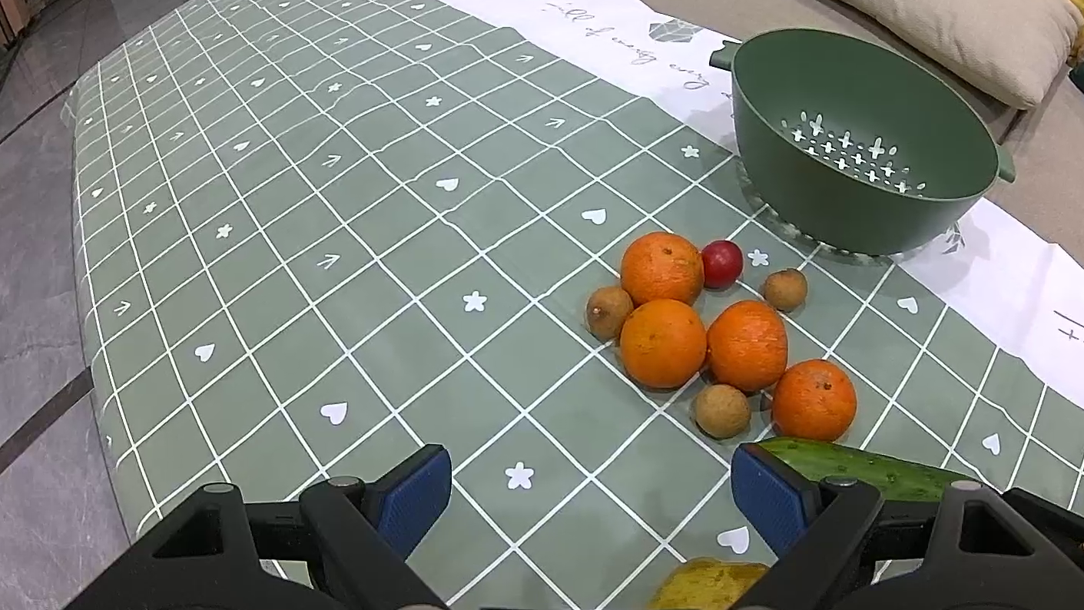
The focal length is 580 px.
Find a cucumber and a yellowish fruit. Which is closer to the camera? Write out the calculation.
Cucumber: pixel (900, 482), depth ≈ 23.0 cm
Yellowish fruit: pixel (721, 409), depth ≈ 26.7 cm
Comparison: 23.0 < 26.7
Closer to the camera: cucumber
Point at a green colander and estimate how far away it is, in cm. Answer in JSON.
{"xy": [862, 149], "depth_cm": 42.0}
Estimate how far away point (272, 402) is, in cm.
28.3
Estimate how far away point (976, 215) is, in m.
0.386
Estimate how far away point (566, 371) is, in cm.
30.0
